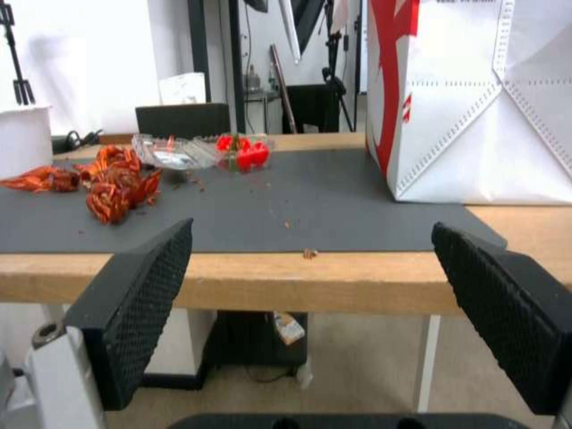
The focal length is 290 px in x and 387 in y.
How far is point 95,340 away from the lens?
0.067 m

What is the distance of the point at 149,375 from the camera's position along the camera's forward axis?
1.175 m
